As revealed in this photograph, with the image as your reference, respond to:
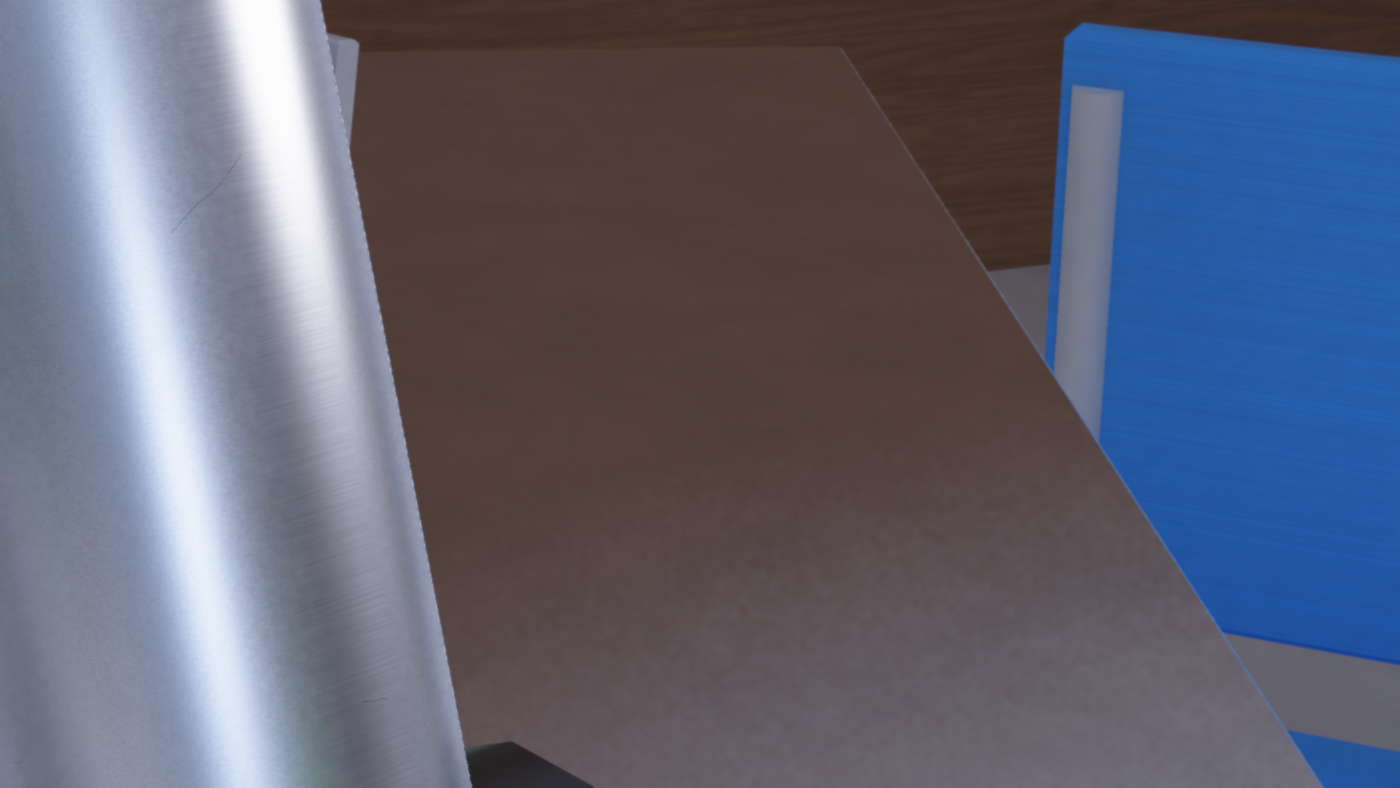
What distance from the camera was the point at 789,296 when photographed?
1282mm

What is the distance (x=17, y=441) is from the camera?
433 mm

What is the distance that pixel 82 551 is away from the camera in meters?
0.433

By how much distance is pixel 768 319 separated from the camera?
4.112 feet

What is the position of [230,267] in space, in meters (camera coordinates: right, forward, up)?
(-0.069, 0.431, 0.019)

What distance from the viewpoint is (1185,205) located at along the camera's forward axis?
1.553m

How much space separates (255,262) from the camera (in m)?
0.434

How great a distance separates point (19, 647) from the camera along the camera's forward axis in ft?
1.450

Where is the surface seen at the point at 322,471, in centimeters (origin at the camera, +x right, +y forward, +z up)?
(-5.7, 44.2, -1.2)

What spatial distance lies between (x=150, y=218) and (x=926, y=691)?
53.4 cm

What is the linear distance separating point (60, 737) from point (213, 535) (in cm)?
4.0

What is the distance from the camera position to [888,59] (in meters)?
3.696

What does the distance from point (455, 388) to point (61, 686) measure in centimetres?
73.2

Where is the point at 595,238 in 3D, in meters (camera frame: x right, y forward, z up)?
(-0.048, 1.355, 0.072)

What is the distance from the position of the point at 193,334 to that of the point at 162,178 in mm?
23

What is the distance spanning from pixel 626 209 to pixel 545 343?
0.630 ft

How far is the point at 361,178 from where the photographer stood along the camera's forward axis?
1.438 m

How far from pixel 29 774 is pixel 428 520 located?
1.962ft
